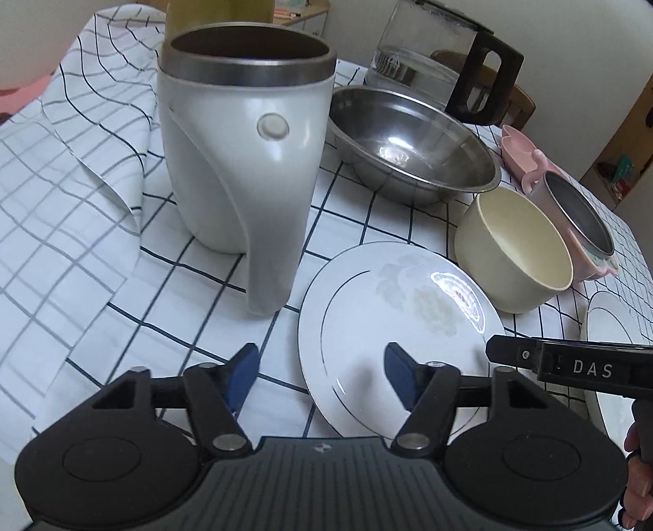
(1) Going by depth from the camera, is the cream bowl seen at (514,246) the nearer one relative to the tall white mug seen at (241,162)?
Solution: no
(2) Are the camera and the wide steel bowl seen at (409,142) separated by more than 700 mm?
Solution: no
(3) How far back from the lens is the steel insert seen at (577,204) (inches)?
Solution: 11.6 in
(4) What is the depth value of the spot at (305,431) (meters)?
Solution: 0.152 m
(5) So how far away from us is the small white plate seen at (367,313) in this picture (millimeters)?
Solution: 205 mm
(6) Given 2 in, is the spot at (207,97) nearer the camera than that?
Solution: no
